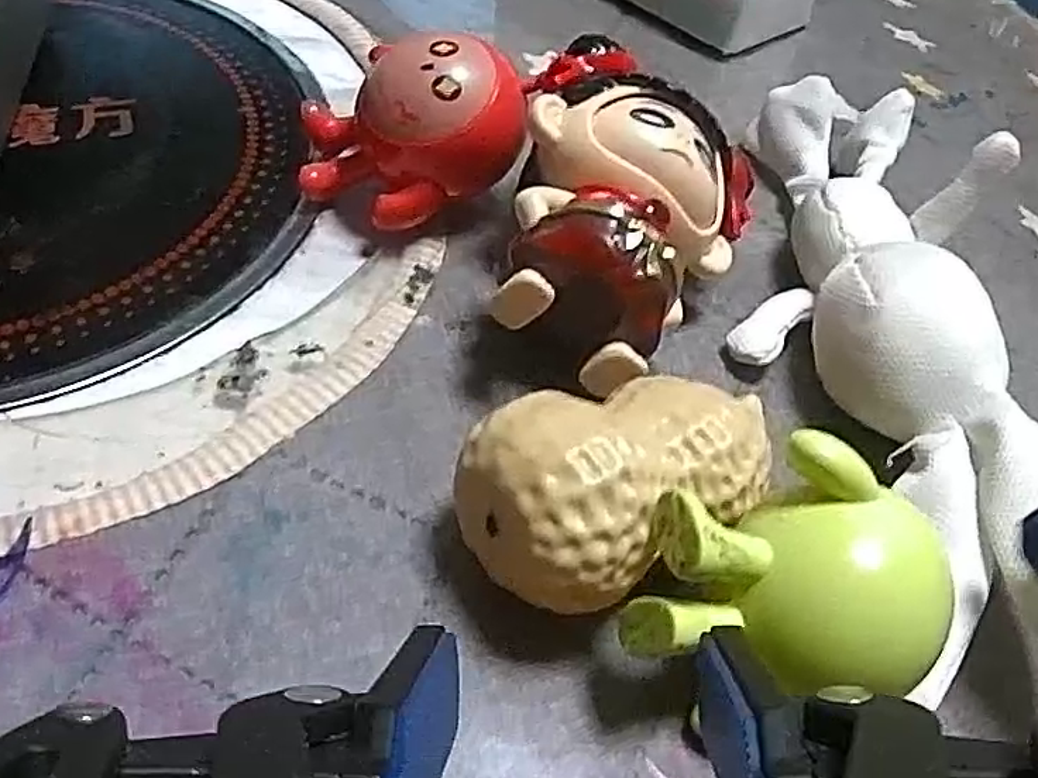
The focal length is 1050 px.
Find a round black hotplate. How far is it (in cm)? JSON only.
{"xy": [126, 199], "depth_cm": 28.4}
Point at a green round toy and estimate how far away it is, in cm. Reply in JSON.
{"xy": [831, 608], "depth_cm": 19.0}
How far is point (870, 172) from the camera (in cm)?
33.7
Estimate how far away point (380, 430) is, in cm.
24.5
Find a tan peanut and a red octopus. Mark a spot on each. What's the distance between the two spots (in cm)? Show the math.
Tan peanut: pixel (605, 495), depth ≈ 19.3 cm
Red octopus: pixel (436, 114), depth ≈ 27.2 cm
Difference in the image plane ≈ 10.4 cm
Depth difference = 27.2 − 19.3 = 7.9 cm
Distance = √(difference in the image plane² + depth difference²) = √(10.4² + 7.9²) = 13.1 cm
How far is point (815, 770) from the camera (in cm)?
10.2
